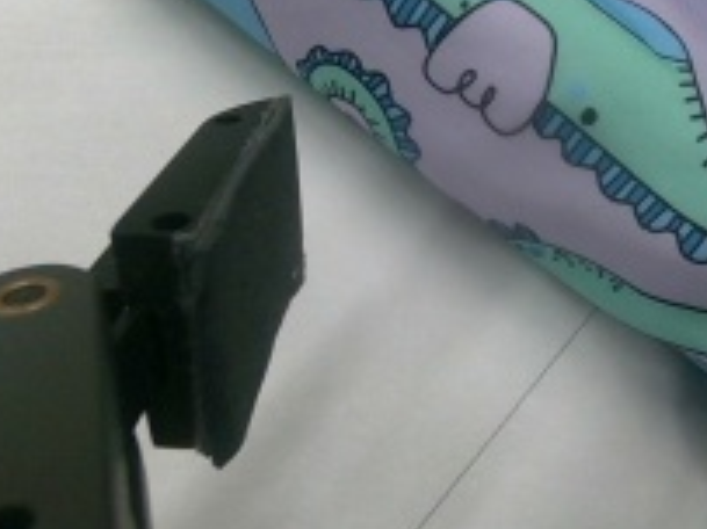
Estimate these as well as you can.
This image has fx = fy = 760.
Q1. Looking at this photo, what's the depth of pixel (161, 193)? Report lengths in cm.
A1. 8.5 cm

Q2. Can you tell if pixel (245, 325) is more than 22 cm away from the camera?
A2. no

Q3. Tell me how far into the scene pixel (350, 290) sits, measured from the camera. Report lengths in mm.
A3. 157 mm

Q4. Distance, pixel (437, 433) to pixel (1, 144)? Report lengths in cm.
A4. 10.5 cm

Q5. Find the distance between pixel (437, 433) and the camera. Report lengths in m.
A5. 0.147 m

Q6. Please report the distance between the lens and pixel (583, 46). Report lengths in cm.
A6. 12.8 cm

